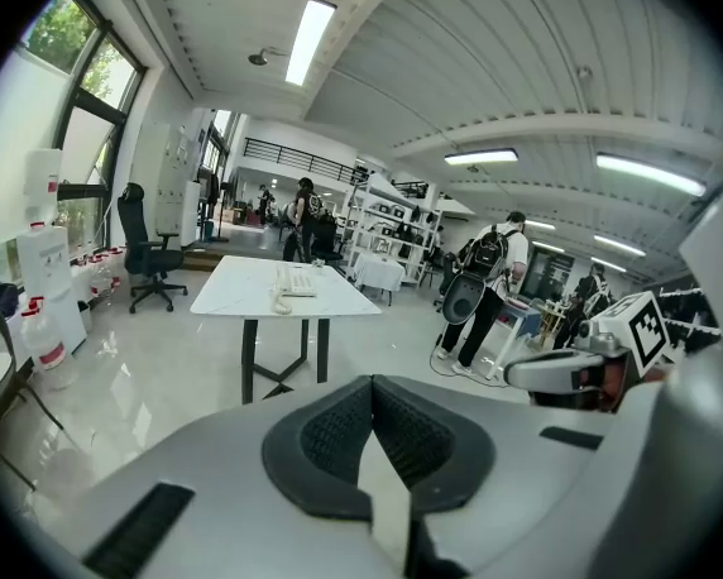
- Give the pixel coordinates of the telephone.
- (x=296, y=283)
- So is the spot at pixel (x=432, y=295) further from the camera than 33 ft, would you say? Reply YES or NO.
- NO
